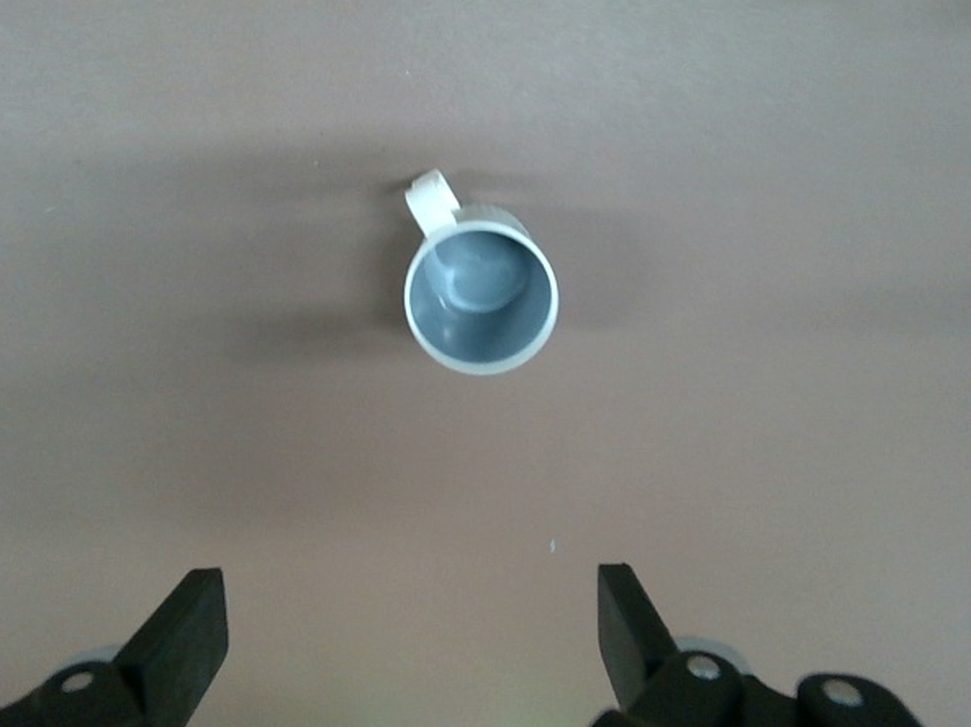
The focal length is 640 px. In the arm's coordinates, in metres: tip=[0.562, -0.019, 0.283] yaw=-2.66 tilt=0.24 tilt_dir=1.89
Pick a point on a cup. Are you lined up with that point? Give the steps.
Cup: at (478, 284)
Spot straight below the gripper: (451, 287)
Offset right in the picture: about 0.018 m
Offset up in the picture: about 0.003 m
Picture right, in the arm's axes = (cos(yaw), sin(yaw)) = (cos(-2.66), sin(-2.66)) = (-0.886, -0.463)
Picture up, in the arm's axes = (-sin(yaw), cos(yaw)) = (0.463, -0.886)
Move = offset right * picture right + offset up * picture up = 0.018 * (-0.886, -0.463) + 0.003 * (0.463, -0.886) = (-0.015, -0.011) m
New position = tip + move = (0.562, -0.019) + (-0.015, -0.011) = (0.547, -0.030) m
Length of the move = sqrt((-0.015)^2 + (-0.011)^2) = 0.019 m
Lined up (within 0.02 m)? 0.019 < 0.02, so yes
